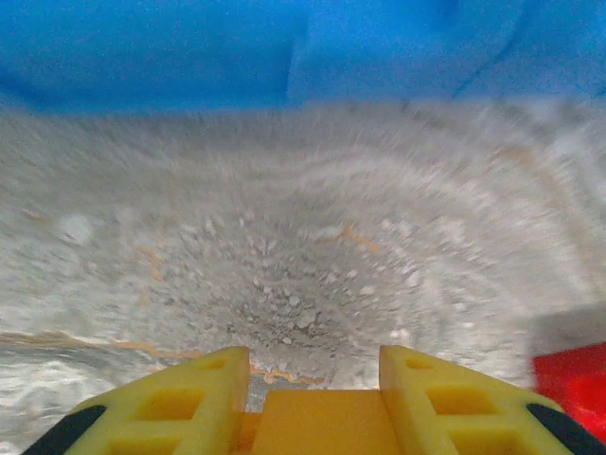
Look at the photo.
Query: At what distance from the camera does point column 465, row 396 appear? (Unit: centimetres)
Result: That's 7.0 cm.
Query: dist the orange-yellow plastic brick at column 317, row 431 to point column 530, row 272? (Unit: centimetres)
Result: Looks like 9.3 cm.
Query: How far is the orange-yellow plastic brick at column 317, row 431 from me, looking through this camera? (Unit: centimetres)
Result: The depth is 7.3 cm.
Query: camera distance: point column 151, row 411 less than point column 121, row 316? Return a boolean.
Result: True
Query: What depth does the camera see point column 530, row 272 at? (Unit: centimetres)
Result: About 12.5 cm from the camera.
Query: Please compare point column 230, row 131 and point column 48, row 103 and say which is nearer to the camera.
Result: Point column 48, row 103 is closer.
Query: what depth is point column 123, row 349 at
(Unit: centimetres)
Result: I'd say 12.3 cm.
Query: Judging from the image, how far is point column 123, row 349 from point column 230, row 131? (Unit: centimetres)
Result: That's roughly 8.1 cm.
